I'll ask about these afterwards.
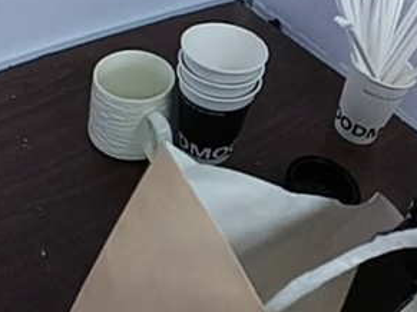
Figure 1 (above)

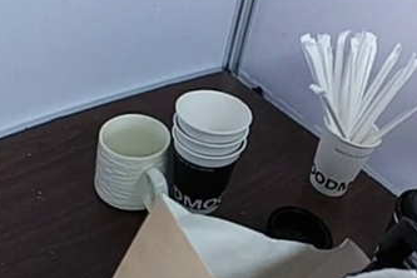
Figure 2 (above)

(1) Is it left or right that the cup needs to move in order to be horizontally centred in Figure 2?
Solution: right
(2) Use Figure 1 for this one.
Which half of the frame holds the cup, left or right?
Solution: left
